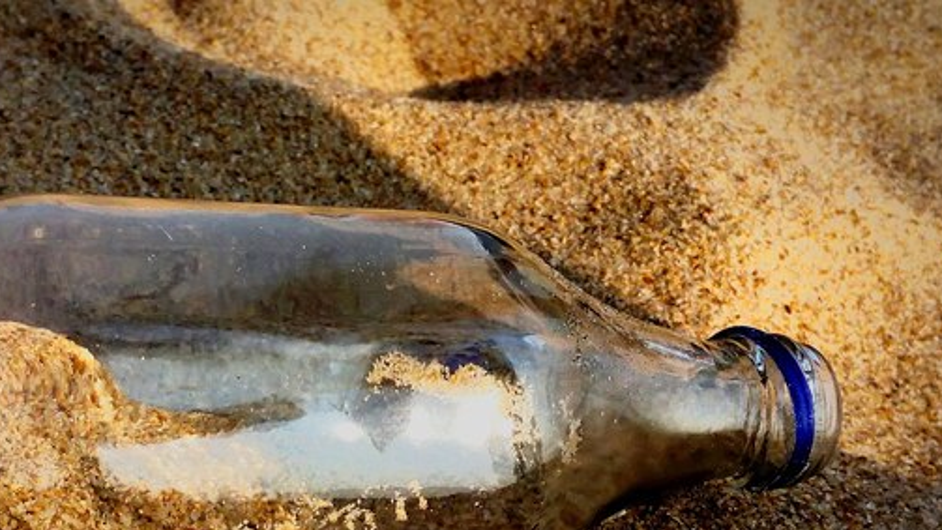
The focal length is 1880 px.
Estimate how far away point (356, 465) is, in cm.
31.0
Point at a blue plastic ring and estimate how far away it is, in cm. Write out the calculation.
Location: (794, 394)
Opposite edges: (757, 328), (806, 469)
Span in the image = √((806 - 757)² + (469 - 328)²) = 149 px
Real span ≈ 2.7 cm
Depth = focal length × real span / span in the image = 1880 × 2.7 / 149 = 34.1 cm
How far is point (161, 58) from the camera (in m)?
0.449
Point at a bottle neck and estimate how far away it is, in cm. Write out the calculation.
Location: (691, 414)
Opposite edges: (572, 433), (838, 392)
Span in the image = √((838 - 572)² + (433 - 392)²) = 269 px
Real span ≈ 4.9 cm
Depth = focal length × real span / span in the image = 1880 × 4.9 / 269 = 34.2 cm
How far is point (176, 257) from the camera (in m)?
0.322
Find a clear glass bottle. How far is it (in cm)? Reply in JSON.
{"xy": [289, 407], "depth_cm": 30.8}
